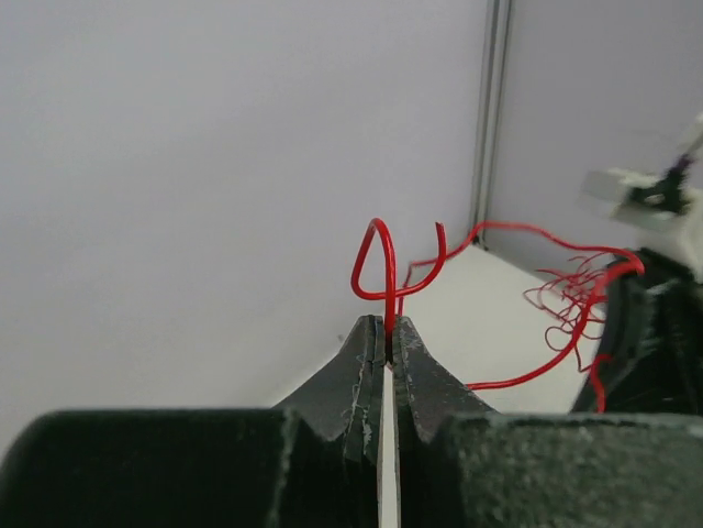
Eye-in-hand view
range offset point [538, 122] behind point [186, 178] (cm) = 25.4
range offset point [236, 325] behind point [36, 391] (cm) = 15.0
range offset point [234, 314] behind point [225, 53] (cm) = 16.3
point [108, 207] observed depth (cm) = 45.1
